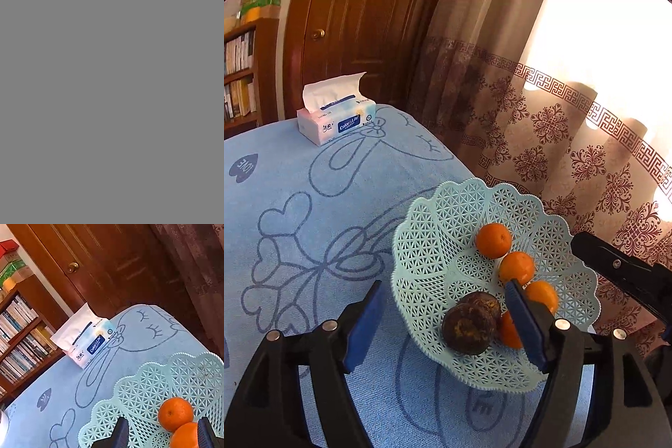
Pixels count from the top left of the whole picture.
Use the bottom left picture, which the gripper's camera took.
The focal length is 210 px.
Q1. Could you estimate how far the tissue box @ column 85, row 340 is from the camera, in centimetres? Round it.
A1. About 48 cm.

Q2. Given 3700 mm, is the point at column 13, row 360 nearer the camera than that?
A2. Yes.

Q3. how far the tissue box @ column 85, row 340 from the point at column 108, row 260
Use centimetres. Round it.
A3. About 96 cm.

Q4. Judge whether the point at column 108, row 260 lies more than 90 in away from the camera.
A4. No.

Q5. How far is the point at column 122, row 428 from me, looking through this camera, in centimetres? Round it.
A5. About 10 cm.

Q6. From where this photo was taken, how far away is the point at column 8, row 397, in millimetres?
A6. About 1717 mm.

